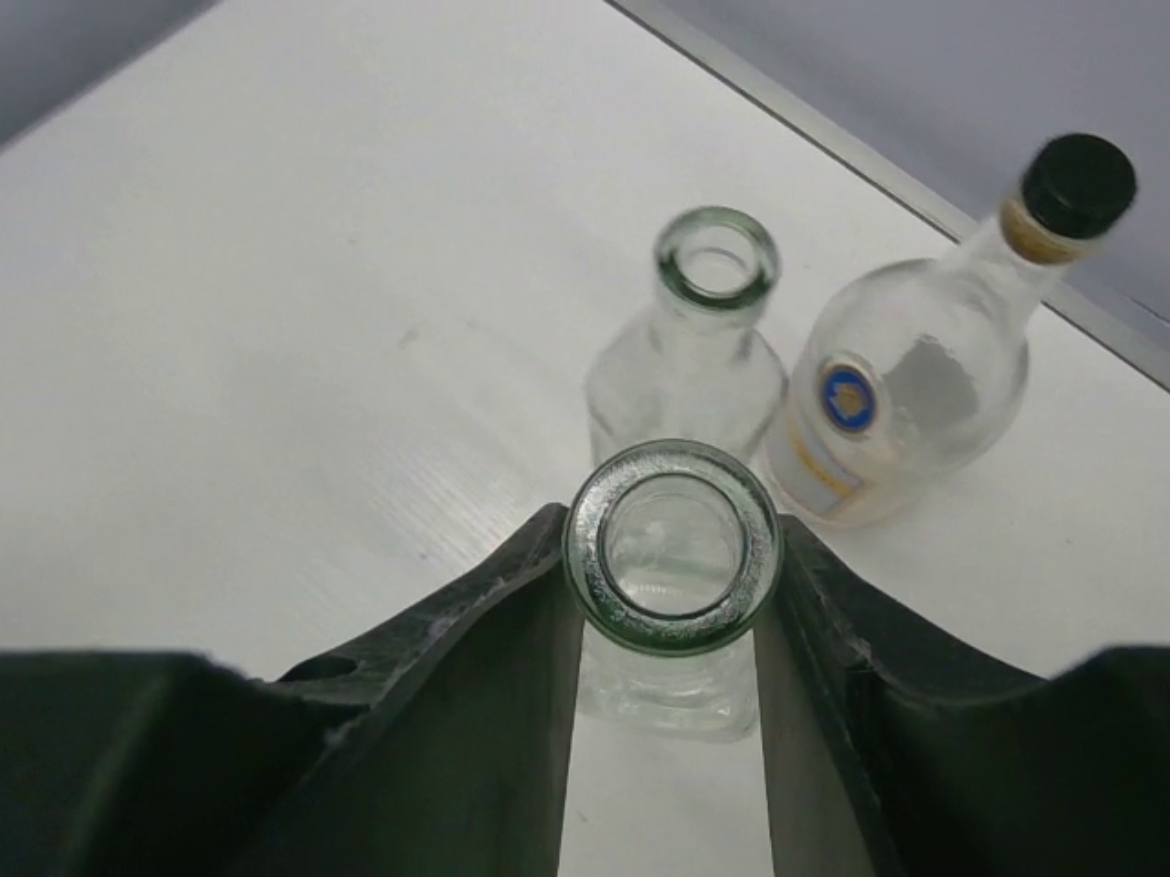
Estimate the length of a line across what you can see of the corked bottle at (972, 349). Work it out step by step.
True size ≈ 7.2 cm
Edges: (909, 260), (1017, 412)
Size in pixels = √((1017 − 909)² + (412 − 260)²) = 186 px
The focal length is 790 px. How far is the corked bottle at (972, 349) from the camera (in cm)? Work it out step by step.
Distance = focal length × true size ÷ size in pixels = 790 × 7.2 ÷ 186 = 30.6 cm
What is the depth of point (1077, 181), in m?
0.206
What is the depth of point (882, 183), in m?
0.513
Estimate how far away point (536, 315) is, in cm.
45.6
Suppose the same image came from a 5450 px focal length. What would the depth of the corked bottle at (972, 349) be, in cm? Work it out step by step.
Distance = focal length × true size ÷ size in pixels = 5450 × 7.2 ÷ 186 = 211.0 cm
